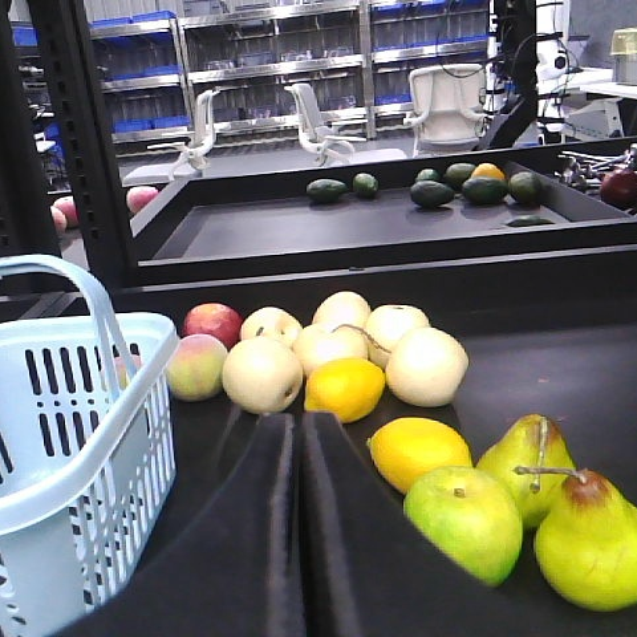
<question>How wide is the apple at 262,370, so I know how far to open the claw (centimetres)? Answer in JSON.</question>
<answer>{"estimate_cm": 8}</answer>
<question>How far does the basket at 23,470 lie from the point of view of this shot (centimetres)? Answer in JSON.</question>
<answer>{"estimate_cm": 62}</answer>
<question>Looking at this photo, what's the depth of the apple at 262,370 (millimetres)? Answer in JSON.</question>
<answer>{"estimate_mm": 667}</answer>
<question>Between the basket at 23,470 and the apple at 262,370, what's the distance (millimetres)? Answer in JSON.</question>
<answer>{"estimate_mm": 243}</answer>
